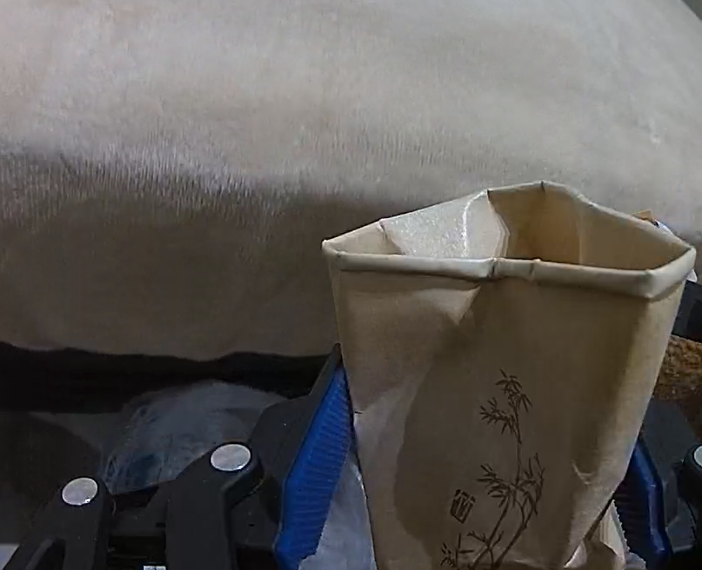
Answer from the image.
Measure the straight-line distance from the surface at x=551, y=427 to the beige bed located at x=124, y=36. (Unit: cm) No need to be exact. 19 cm
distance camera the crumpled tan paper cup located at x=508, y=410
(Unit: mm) 82 mm
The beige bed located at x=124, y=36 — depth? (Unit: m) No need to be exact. 0.18 m
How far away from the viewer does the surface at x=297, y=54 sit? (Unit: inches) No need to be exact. 8 in
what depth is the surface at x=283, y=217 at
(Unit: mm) 215 mm
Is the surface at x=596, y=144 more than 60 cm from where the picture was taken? nope
